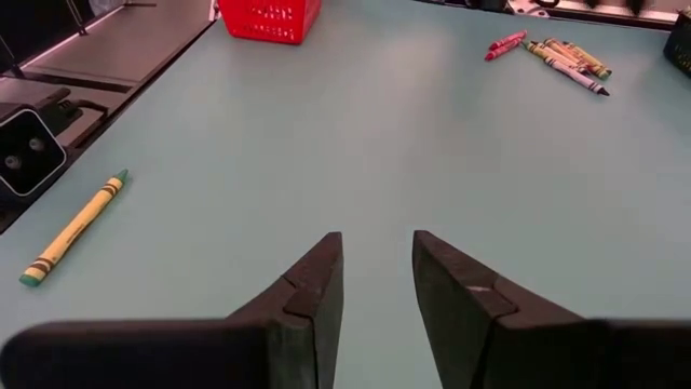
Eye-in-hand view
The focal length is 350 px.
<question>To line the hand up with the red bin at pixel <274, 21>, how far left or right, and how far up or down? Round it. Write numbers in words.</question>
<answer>nine centimetres left, ten centimetres up</answer>
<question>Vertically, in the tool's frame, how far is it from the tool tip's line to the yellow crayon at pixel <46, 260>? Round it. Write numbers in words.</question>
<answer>five centimetres down</answer>
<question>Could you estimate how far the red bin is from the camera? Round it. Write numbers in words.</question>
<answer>thirty-nine centimetres</answer>
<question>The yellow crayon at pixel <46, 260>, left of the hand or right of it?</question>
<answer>left</answer>
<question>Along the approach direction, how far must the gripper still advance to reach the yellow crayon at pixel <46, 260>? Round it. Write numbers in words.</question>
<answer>seven centimetres</answer>
